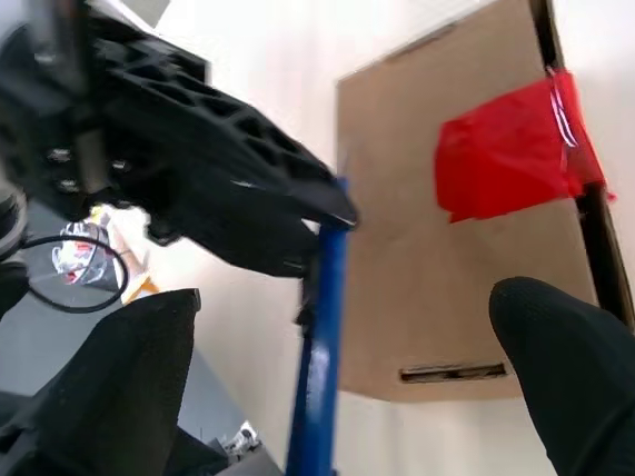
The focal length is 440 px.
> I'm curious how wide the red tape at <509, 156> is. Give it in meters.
Looks like 0.050 meters.
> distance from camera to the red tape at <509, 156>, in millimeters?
Roughly 146 millimeters.
